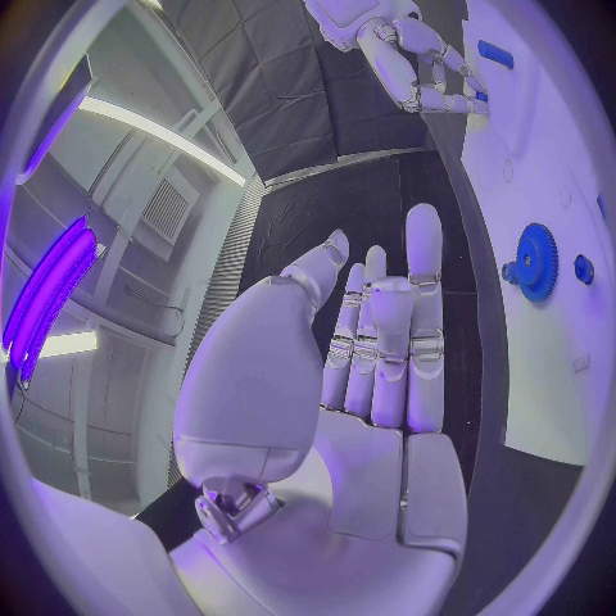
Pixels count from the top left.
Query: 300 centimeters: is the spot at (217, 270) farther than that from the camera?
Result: Nope
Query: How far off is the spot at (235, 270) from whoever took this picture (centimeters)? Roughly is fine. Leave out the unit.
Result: 130
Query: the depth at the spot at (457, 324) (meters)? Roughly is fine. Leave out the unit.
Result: 0.56
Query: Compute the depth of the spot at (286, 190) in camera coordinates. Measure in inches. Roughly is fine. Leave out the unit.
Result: 46
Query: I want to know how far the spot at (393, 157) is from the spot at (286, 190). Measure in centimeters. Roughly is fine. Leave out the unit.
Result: 77
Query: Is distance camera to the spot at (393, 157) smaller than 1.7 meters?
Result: Yep
